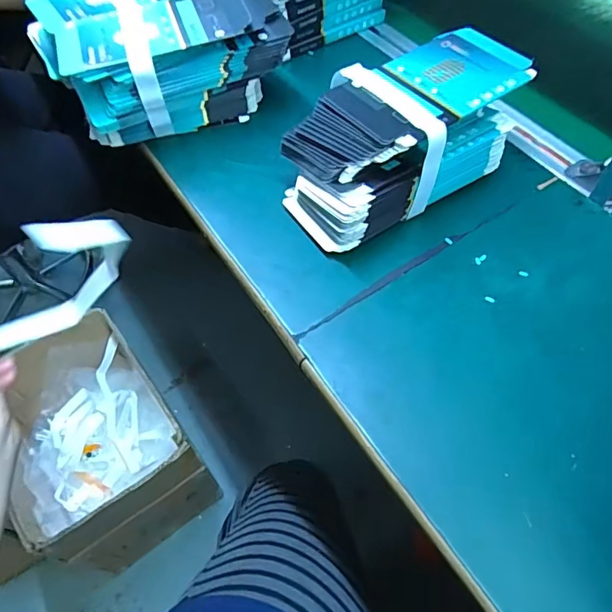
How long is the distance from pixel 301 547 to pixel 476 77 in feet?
1.618

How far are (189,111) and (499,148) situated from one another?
0.295 metres

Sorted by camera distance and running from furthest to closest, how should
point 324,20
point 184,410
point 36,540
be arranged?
point 184,410, point 36,540, point 324,20

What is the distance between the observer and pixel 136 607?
88.8 cm

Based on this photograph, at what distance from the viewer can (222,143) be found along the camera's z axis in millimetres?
499

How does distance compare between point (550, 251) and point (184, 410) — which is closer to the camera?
point (550, 251)

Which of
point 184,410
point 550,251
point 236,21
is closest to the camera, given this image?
point 550,251

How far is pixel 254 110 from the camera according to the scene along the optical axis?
0.522 metres

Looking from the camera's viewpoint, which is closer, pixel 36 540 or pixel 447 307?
pixel 447 307

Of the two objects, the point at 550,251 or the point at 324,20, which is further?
the point at 324,20

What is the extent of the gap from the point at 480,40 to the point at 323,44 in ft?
0.685

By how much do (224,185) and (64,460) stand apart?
617mm

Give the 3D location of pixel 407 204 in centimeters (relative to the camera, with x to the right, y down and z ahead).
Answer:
(8.6, -8.6, 41.4)

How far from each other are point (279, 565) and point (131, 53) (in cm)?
51.3

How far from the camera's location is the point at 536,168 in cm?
46.7

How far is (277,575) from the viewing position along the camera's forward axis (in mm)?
502

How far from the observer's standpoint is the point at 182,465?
74.6 cm

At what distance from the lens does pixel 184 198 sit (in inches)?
18.19

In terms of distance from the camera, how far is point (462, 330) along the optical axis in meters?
0.381

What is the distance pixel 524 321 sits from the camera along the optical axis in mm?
375

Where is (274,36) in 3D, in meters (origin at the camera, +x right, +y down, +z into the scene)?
(-0.031, -0.259, 0.473)

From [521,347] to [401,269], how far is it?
0.360ft

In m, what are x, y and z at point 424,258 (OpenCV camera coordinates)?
(0.099, -0.040, 0.414)
